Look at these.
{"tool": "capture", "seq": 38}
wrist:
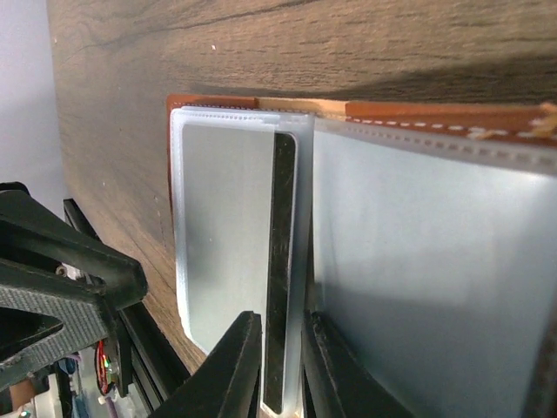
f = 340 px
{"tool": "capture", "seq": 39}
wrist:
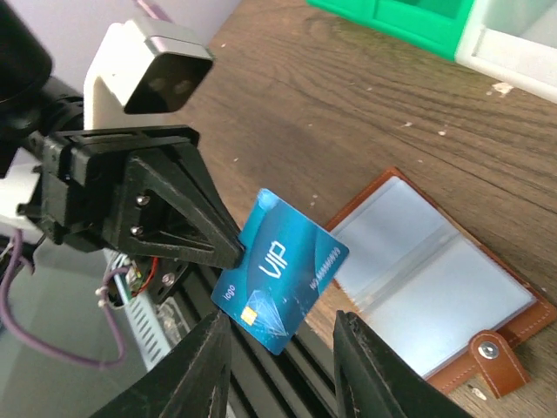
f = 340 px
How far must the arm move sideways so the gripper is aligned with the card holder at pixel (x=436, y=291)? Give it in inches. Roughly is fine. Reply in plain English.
Taken left-right from the claw, the card holder at pixel (x=436, y=291) is located 4 inches to the right.
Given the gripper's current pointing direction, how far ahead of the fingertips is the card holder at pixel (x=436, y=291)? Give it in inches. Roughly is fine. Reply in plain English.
The remaining forward travel before the fingers are even with the card holder at pixel (x=436, y=291) is 5 inches.
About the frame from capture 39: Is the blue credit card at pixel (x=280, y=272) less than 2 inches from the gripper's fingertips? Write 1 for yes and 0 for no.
0
